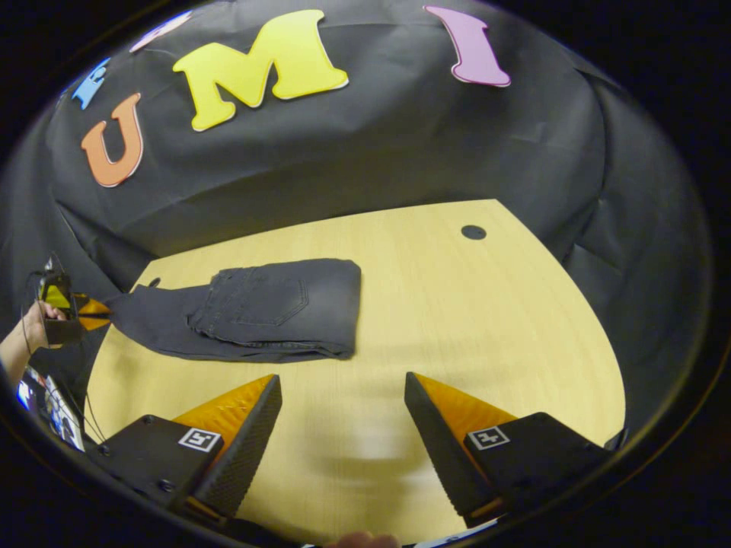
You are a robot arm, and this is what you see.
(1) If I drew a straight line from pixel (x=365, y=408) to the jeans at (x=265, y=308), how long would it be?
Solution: 195 millimetres
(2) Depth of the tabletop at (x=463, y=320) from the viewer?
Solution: 295 millimetres
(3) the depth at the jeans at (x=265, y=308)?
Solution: 306 millimetres
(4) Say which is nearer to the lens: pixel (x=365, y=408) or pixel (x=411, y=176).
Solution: pixel (x=365, y=408)
